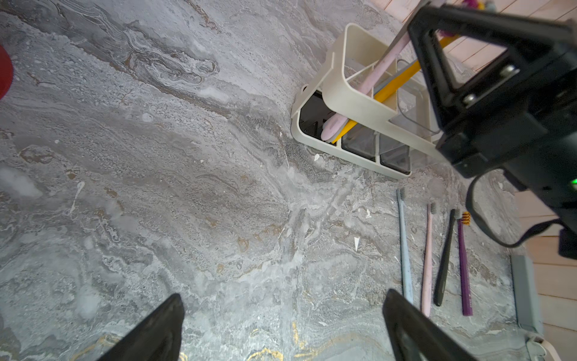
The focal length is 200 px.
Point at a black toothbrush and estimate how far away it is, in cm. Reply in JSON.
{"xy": [443, 268], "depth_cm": 35.1}
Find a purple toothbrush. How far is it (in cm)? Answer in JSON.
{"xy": [465, 287], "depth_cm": 36.4}
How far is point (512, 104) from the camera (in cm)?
11.3
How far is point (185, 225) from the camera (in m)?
0.214
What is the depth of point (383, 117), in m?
0.217
